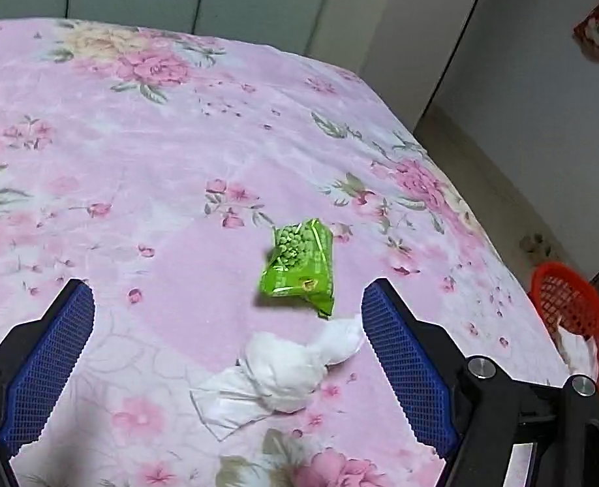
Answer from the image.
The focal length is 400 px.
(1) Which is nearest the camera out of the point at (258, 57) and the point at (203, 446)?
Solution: the point at (203, 446)
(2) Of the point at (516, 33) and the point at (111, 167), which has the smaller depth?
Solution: the point at (111, 167)
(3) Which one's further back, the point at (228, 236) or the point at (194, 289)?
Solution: the point at (228, 236)
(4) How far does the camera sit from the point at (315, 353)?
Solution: about 201 mm
